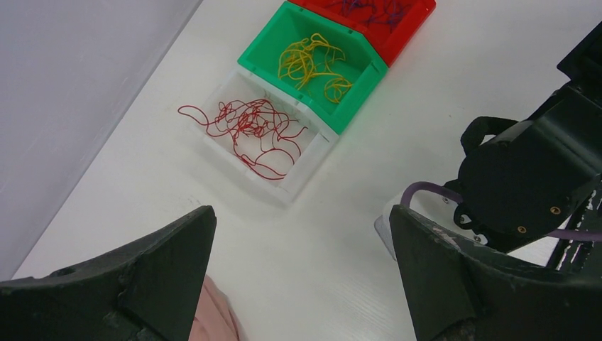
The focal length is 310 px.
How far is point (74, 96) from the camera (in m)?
0.529
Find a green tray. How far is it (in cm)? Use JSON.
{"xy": [295, 23], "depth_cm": 46.8}
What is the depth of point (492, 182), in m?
0.168
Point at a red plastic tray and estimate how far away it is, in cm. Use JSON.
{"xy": [387, 39], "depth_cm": 43.1}
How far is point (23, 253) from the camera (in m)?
0.570
